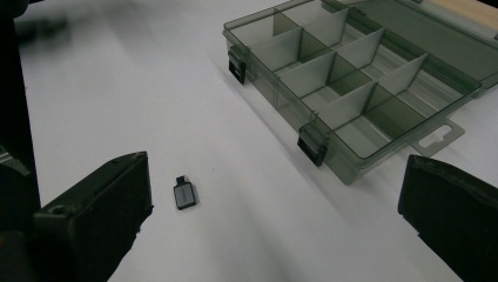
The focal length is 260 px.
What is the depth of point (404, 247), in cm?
17.0
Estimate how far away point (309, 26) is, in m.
0.258
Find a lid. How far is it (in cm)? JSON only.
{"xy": [457, 45], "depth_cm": 28.3}
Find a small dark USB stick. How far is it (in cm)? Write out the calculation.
Pixel: (183, 189)
Edges: (175, 194), (193, 189)
Apparent size = √((193 - 175)² + (194 - 189)²) = 19 px
Physical size ≈ 1.5 cm
Depth = focal length · physical size / apparent size = 260 · 1.5 / 19 = 20.5 cm
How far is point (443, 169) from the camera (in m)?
0.070
